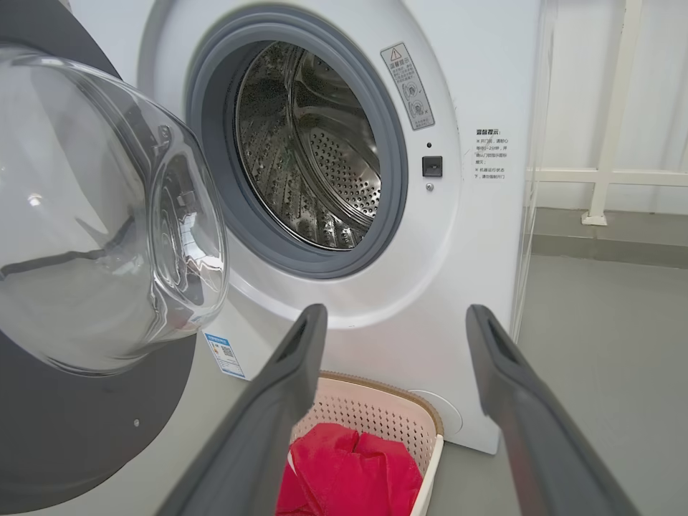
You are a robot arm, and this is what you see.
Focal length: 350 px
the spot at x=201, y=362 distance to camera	83.4cm
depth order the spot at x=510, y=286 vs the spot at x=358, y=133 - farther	the spot at x=358, y=133
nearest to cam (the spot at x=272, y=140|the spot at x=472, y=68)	the spot at x=472, y=68
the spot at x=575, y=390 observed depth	57.9cm
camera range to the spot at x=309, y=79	66.0cm
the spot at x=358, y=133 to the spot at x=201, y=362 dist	61.6cm
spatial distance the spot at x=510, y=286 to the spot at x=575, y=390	38.3cm
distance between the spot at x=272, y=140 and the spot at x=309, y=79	13.4cm
